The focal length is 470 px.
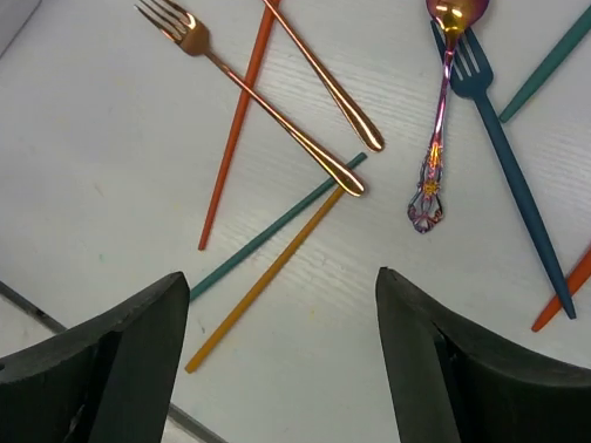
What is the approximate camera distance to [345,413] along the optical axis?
29.9 centimetres

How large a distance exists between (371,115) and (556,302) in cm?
14.8

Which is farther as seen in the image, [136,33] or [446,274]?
[136,33]

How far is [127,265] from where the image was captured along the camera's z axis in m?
0.37

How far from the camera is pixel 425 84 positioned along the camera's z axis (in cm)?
27.1

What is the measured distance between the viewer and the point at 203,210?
33.5 centimetres

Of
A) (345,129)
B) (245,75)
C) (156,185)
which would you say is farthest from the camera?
(156,185)

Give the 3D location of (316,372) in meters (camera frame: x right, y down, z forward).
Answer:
(0.014, 0.100, 0.306)

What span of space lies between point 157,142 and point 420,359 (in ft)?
0.97

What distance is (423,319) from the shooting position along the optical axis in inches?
3.86

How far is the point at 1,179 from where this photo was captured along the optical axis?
0.42 meters

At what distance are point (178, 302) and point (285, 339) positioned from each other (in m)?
0.19

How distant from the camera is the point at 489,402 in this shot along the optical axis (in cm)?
6.1

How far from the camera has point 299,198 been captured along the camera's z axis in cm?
30.5

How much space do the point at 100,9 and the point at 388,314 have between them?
1.162ft

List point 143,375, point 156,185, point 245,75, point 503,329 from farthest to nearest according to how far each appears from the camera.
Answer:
point 156,185, point 245,75, point 503,329, point 143,375

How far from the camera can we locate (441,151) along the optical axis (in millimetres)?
265

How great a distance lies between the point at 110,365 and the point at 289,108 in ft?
0.79

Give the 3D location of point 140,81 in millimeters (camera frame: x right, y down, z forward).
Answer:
(-119, -107, 353)

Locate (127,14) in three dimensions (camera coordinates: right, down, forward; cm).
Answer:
(-13.0, -16.0, 35.5)

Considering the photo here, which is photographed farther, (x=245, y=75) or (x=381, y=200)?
(x=245, y=75)

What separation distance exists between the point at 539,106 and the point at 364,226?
118mm

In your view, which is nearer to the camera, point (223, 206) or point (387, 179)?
point (387, 179)
